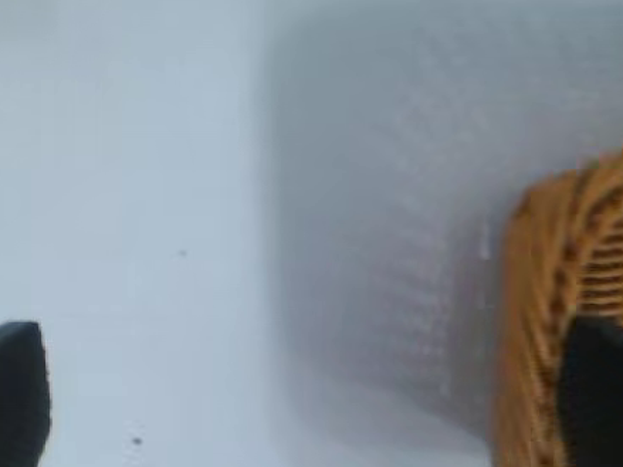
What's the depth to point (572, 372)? 12 cm
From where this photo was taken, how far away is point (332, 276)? 28 cm
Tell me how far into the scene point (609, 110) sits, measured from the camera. 28 cm
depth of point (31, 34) 24 cm
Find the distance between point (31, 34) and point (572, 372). 20 cm
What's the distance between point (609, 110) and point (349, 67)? 10 cm
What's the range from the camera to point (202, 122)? 26 cm
